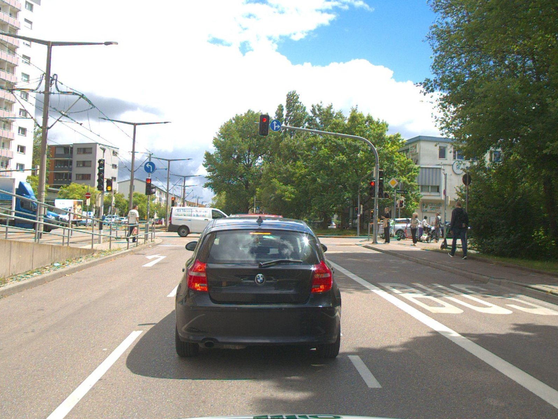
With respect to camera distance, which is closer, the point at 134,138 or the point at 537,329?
the point at 537,329

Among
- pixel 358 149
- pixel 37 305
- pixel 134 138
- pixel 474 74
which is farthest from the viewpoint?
pixel 358 149

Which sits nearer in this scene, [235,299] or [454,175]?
[235,299]

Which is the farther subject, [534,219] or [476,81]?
[534,219]

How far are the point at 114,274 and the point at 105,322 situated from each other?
19.9ft

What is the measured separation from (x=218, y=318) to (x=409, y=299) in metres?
5.78

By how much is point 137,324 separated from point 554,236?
17.9m

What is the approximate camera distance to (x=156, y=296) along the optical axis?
998cm

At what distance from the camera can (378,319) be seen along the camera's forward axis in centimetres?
826

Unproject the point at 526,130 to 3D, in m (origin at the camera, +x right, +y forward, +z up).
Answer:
(7.55, 17.33, 2.32)

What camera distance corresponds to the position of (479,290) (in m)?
11.8

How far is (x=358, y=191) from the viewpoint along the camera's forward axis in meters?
56.3

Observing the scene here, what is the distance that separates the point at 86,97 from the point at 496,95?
21.2 metres

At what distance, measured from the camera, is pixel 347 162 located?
188ft

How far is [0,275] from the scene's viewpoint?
34.8ft

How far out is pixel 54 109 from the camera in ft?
79.3

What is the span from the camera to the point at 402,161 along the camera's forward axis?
5951cm

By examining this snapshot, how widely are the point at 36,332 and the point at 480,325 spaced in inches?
231

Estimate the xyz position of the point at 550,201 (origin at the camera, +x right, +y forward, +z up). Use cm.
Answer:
(1003, 2101, 28)

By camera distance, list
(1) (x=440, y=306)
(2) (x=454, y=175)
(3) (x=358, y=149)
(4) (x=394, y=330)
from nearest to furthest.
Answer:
(4) (x=394, y=330), (1) (x=440, y=306), (3) (x=358, y=149), (2) (x=454, y=175)

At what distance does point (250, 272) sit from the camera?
5265 millimetres

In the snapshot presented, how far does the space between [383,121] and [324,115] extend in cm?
1356

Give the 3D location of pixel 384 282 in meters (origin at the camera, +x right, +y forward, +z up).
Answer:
(2.39, 12.82, -1.57)
